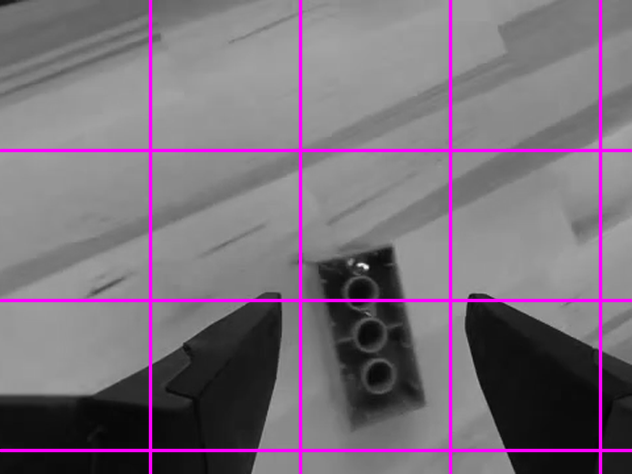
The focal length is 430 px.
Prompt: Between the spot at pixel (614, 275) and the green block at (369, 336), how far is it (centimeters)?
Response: 13.4 cm

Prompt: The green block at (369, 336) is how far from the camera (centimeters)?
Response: 16.2 cm

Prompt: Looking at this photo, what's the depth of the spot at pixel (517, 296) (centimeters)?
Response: 19.1 cm

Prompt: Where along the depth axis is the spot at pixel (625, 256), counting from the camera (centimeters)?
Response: 20.2 cm

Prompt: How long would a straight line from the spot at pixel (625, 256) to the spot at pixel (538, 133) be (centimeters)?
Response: 7.7 cm

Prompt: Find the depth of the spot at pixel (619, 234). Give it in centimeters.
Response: 20.2 cm

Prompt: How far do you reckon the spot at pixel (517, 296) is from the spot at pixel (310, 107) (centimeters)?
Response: 12.6 cm

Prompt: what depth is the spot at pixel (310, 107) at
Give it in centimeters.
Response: 17.8 cm

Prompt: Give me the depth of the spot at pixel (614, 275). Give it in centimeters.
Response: 20.1 cm

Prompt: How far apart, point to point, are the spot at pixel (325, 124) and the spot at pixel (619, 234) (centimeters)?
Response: 15.6 cm

